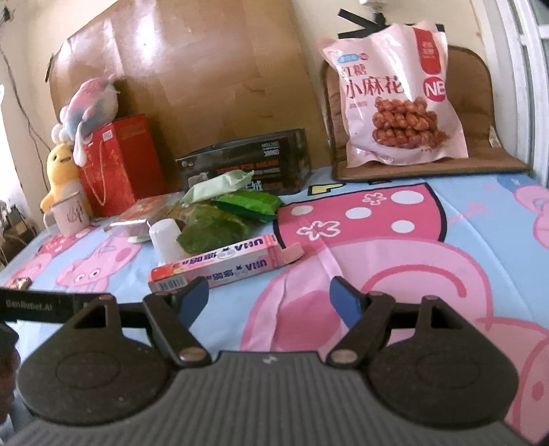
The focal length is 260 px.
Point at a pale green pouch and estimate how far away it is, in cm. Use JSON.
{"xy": [233, 180], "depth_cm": 28.6}
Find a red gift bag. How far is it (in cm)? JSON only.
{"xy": [120, 172], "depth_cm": 44.2}
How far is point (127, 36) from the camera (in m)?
0.41
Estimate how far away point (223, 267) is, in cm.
19.9
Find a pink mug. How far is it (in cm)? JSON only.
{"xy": [71, 217], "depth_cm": 44.5}
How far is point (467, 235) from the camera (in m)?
0.17
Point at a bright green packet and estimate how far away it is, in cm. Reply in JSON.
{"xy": [254, 205], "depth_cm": 27.7}
